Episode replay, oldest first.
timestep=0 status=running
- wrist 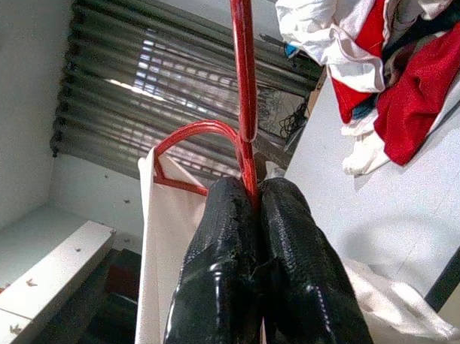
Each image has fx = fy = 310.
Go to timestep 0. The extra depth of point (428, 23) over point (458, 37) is 2.2 in.
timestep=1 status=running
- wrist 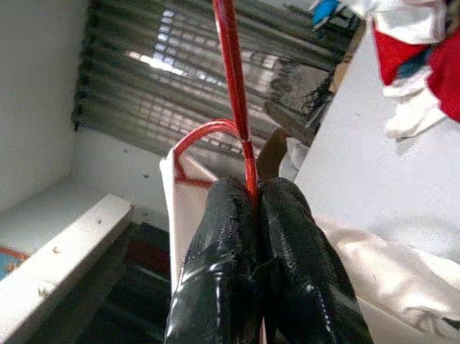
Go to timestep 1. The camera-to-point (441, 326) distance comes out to 8.6 in.
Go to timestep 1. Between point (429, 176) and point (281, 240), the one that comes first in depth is point (281, 240).
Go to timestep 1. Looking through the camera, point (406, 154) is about 14.7 in away.
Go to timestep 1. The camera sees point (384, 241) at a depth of 10.9 in.
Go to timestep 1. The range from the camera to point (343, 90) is 32.2 in.
